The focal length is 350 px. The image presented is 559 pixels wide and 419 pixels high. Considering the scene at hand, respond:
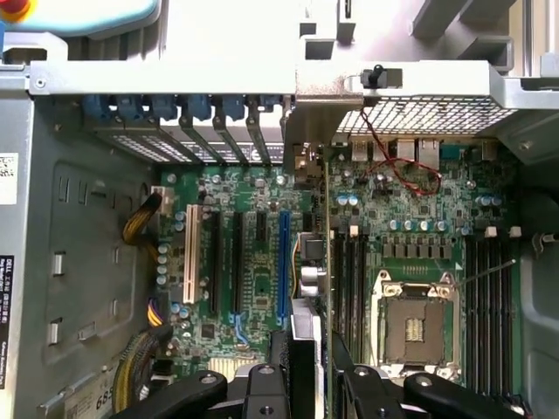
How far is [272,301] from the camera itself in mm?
309

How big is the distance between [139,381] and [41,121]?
176mm

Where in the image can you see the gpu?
[306, 288]

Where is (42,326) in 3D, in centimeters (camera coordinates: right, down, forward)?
(-12.7, 6.0, 18.2)

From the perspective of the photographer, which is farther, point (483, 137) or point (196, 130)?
point (483, 137)

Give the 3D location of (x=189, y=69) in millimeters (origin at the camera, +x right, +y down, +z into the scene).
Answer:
(-43, -70, 165)

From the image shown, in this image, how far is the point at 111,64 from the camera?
6.56 inches

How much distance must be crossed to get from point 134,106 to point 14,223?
87mm

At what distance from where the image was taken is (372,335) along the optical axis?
301mm

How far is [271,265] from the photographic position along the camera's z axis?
0.31 m

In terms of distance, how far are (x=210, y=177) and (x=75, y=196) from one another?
5.01 inches

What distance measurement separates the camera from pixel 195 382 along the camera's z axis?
0.293 ft

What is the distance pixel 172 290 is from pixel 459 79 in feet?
0.88

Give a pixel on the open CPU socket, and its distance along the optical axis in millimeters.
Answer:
(415,327), 300 millimeters

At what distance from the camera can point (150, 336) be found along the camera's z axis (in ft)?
0.79

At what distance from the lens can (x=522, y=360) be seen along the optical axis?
0.954ft

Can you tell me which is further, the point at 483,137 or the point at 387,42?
the point at 387,42

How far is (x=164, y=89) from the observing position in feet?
0.54

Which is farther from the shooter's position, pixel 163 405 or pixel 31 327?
pixel 31 327
